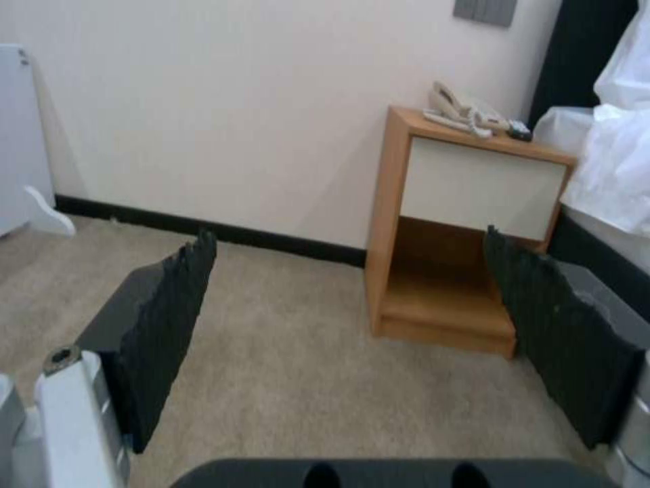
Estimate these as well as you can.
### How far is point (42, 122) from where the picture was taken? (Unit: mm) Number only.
1091

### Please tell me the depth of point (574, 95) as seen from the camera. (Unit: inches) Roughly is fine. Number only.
36

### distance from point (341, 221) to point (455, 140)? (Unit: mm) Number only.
489

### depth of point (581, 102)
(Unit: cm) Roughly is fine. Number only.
92

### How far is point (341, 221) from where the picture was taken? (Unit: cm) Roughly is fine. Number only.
115

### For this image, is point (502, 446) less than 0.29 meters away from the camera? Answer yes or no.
no

